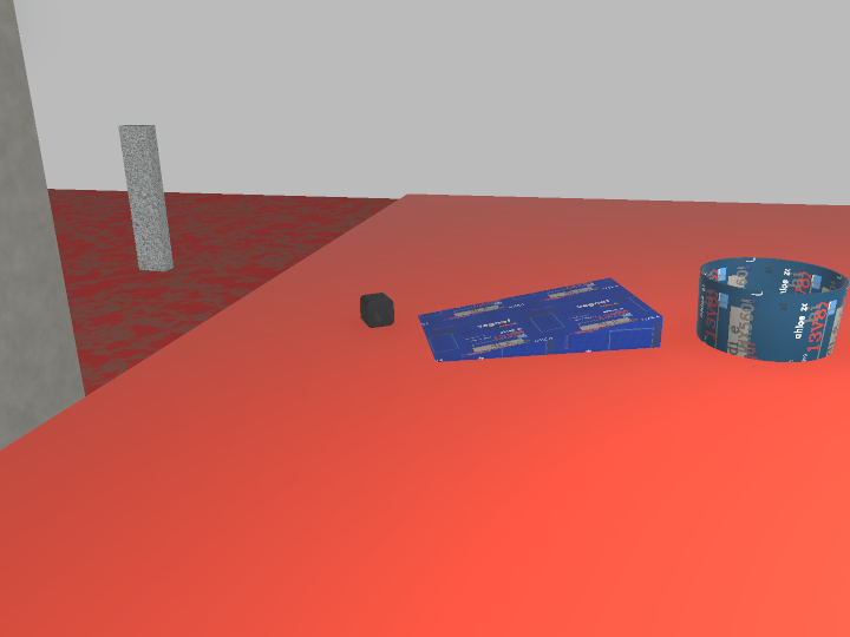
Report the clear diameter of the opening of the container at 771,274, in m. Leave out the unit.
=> 0.12
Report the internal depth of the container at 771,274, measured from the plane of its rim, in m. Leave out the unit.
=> 0.06
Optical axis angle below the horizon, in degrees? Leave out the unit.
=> 19
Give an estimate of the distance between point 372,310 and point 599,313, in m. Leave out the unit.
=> 0.21
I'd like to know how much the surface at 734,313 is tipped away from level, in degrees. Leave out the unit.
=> 87
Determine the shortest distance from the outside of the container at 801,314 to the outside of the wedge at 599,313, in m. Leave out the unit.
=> 0.04
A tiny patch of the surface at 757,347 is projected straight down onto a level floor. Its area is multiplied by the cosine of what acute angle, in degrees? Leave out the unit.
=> 87
